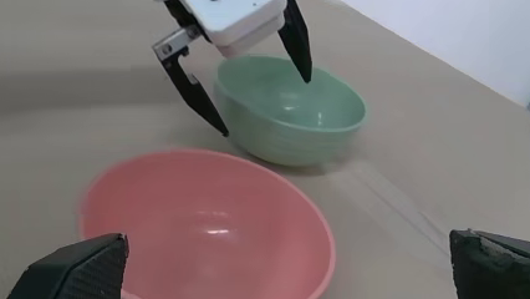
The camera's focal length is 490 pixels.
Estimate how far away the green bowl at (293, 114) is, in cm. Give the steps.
True span: about 11.2 cm
Edge pixels: (217, 93), (355, 132)
Span in the image = sqrt((355 - 217)^2 + (132 - 93)^2) = 143 px
Distance from the camera = focal length * true span / span in the image = 490 * 11.2 / 143 = 38.4 cm
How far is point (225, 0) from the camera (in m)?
0.283
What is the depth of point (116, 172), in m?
0.270
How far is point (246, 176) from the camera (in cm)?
31.3
